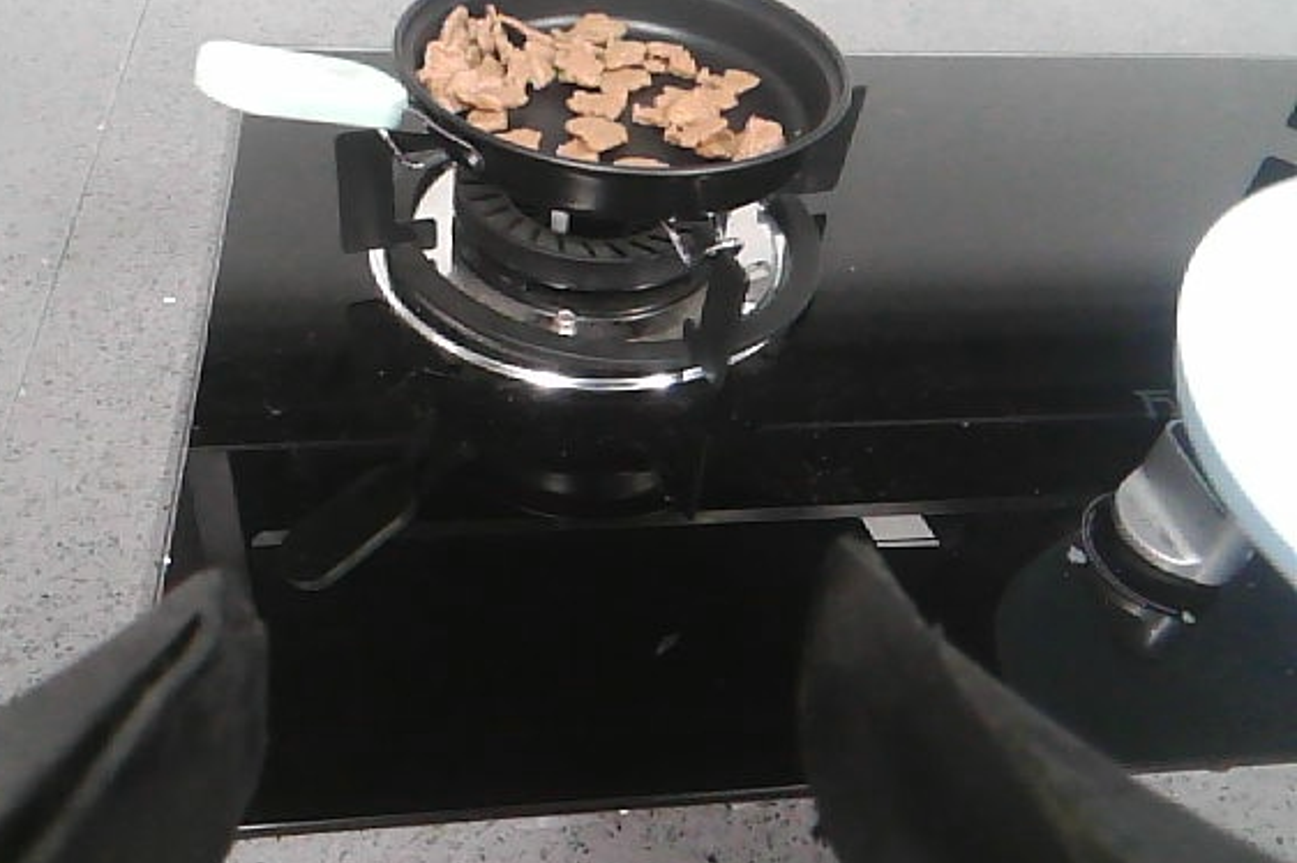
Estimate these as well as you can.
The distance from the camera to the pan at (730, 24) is 0.46 m.
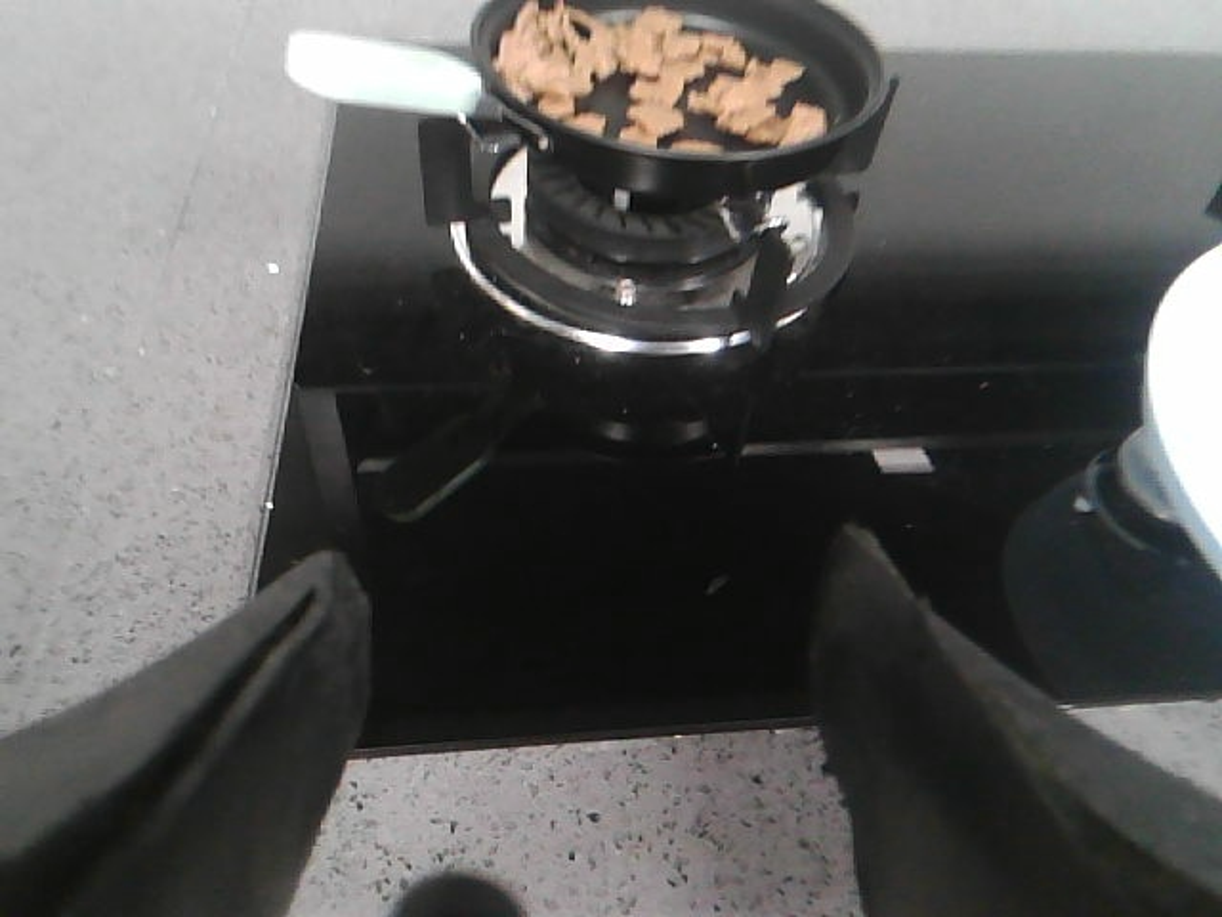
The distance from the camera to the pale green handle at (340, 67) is 0.29 m.
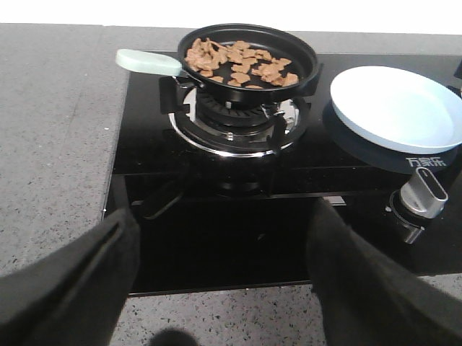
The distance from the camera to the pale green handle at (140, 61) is 0.32 m.
